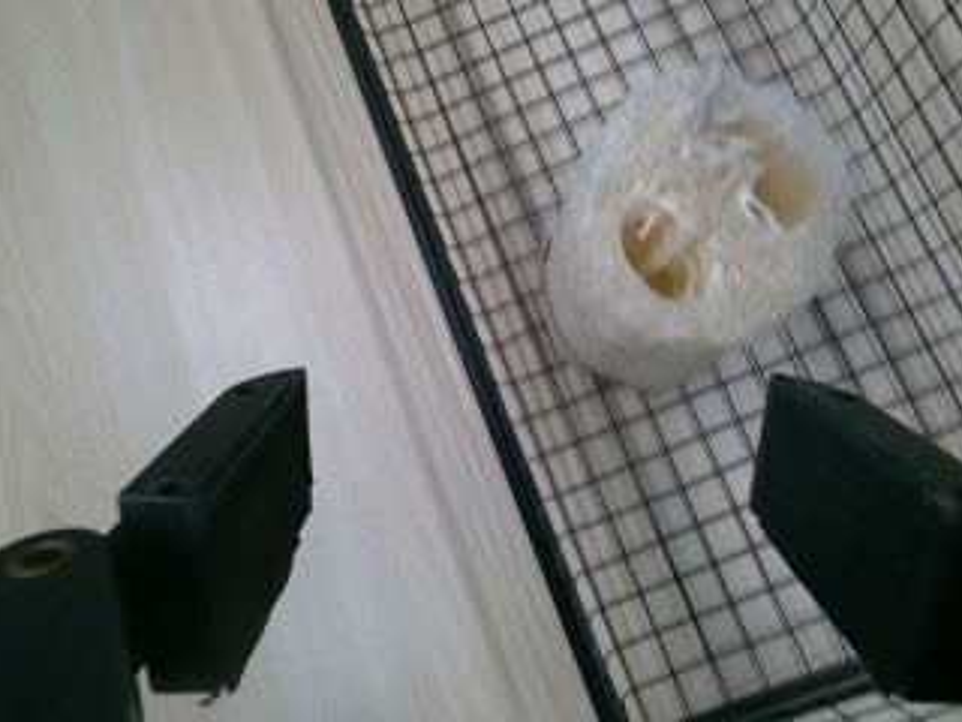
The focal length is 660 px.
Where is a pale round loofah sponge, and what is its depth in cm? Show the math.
Location: (701, 227)
Opposite edges: (573, 188), (821, 278)
Size in pixels = √((821 - 573)² + (278 - 188)²) = 264 px
Real size ≈ 5.9 cm
Depth = focal length · real size / size in pixels = 660 · 5.9 / 264 = 14.8 cm
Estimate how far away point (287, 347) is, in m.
0.236
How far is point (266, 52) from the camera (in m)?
0.256
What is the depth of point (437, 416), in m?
0.226
